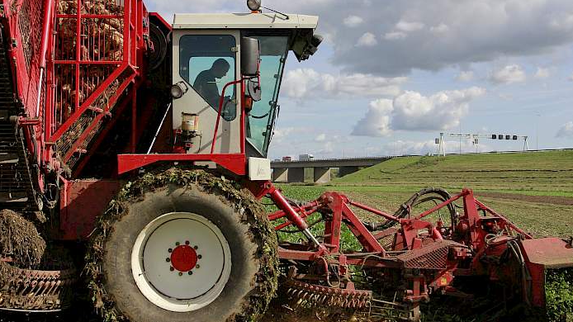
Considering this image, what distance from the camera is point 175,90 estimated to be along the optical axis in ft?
22.4

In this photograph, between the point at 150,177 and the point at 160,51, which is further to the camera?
the point at 160,51

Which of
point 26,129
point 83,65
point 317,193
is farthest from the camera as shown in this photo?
point 317,193

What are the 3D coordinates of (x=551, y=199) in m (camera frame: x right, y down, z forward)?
(13.76, 1.99, 34.87)

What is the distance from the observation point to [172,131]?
6884mm

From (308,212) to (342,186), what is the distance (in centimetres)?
5290

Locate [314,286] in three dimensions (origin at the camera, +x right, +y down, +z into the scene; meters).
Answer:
(0.28, 1.27, 6.72)

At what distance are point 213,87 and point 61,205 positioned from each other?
194 cm

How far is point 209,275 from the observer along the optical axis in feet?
21.1

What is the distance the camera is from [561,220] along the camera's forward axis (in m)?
21.7

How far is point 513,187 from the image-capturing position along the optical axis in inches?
2025

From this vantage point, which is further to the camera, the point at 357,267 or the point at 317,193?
the point at 317,193

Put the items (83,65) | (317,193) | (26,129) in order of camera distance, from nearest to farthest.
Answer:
(26,129)
(83,65)
(317,193)

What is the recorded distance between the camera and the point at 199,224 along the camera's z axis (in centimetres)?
642

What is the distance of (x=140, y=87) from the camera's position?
24.0 ft

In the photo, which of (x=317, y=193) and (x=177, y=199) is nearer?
(x=177, y=199)

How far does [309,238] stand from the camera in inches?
276

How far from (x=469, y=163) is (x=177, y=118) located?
76610 millimetres

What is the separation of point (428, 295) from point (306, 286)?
1.30 metres

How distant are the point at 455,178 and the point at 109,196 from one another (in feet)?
211

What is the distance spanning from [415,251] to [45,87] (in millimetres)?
4151

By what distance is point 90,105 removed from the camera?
6.72m

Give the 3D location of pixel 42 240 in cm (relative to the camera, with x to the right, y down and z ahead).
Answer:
(-233, 76, 628)
